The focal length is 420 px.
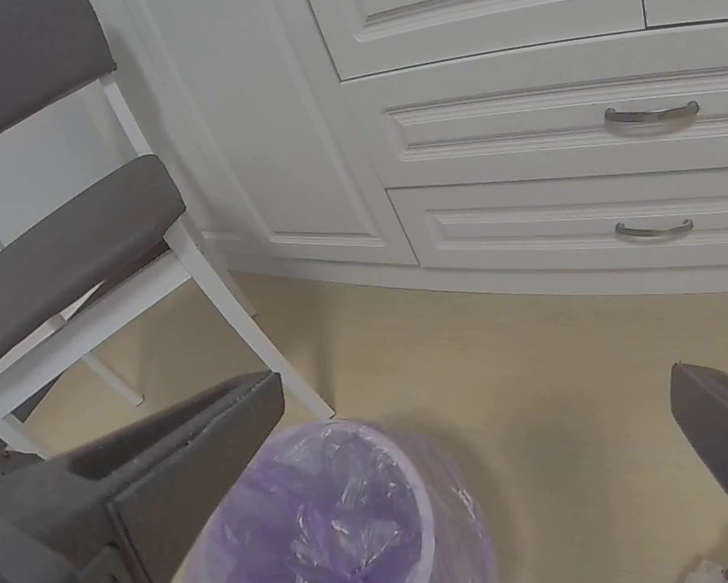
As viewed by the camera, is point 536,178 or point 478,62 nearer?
point 478,62

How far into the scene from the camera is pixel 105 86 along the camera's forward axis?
0.659 m

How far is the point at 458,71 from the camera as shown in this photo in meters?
0.447

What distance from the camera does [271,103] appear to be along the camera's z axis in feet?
2.083

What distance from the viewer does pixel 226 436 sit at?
85 millimetres

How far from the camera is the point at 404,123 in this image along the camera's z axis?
0.544m

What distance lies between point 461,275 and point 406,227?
5.37 inches

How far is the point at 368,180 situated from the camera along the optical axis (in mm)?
666

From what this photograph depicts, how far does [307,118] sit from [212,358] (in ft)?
1.938

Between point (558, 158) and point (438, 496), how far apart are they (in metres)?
0.403

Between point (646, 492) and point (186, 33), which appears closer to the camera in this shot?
point (646, 492)

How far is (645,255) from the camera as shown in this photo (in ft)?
1.760

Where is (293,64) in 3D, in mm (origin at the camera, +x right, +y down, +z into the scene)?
(-113, -315, 555)

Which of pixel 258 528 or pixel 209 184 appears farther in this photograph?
pixel 209 184

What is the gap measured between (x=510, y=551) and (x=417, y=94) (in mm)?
585

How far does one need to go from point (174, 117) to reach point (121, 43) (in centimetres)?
18.4

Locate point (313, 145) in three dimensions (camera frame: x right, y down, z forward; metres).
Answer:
(-0.087, -0.229, 0.663)

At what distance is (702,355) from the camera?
504 millimetres

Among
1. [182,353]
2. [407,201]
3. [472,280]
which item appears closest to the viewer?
[407,201]

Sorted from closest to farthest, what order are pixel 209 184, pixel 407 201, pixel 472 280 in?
1. pixel 407 201
2. pixel 472 280
3. pixel 209 184

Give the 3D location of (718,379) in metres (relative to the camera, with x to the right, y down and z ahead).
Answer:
(0.072, 0.024, 0.072)

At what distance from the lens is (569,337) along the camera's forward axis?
0.637 meters

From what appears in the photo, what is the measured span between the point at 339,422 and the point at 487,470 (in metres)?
0.263
